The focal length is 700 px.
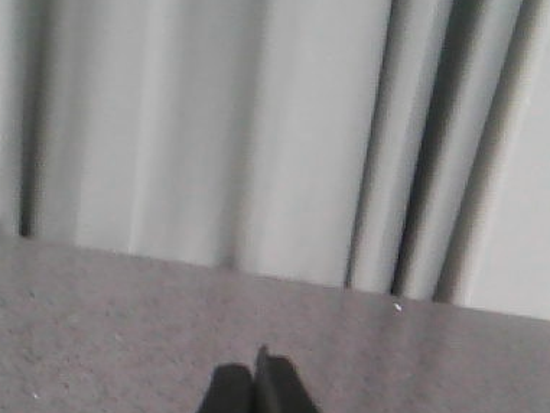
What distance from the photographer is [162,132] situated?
2.287 ft

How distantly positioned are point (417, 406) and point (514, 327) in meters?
0.222

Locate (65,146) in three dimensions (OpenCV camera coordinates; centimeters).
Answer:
(-21.8, -6.2, 73.2)

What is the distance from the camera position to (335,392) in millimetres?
561

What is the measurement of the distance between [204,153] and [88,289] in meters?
0.176

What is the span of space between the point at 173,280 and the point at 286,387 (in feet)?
1.989

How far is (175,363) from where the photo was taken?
558 millimetres

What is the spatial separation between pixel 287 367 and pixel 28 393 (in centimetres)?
42.8

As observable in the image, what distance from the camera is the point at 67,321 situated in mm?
588

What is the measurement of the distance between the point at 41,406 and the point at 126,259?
26.0cm

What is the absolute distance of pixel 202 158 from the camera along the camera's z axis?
713 mm

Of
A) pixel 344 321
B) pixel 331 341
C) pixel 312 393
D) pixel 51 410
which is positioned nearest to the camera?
pixel 51 410

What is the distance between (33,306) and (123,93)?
0.764 ft

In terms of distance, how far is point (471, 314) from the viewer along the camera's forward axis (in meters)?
0.748

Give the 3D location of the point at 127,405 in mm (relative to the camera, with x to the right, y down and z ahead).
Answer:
(-104, 140, 497)

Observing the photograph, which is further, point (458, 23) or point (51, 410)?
point (458, 23)

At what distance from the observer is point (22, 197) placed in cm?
73.0

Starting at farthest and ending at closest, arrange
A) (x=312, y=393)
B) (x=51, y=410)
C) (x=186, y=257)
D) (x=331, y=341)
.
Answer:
(x=186, y=257) > (x=331, y=341) > (x=312, y=393) > (x=51, y=410)

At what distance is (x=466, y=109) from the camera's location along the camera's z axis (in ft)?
2.330

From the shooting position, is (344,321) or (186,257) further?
(186,257)

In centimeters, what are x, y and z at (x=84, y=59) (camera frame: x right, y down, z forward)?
(-19.0, -14.6, 70.6)

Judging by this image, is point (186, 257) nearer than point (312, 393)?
No

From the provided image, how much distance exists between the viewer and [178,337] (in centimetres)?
59.7
